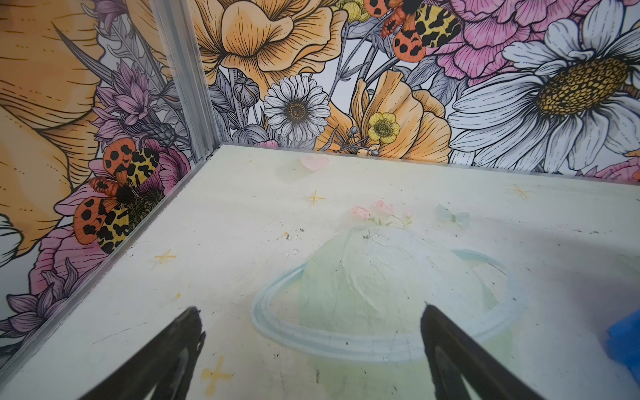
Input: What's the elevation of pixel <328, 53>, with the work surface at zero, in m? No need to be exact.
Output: approx. 0.15 metres
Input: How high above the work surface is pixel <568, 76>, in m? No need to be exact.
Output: approx. 0.14 metres
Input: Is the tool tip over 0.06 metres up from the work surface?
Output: yes
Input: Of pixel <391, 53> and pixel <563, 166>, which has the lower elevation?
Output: pixel <563, 166>
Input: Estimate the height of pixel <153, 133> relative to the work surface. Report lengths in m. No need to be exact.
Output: approx. 0.06 metres
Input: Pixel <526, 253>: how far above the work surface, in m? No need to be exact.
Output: approx. 0.00 metres
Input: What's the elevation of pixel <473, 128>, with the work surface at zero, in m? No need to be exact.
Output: approx. 0.05 metres
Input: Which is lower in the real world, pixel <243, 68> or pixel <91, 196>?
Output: pixel <91, 196>
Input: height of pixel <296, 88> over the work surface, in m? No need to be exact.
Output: approx. 0.10 metres
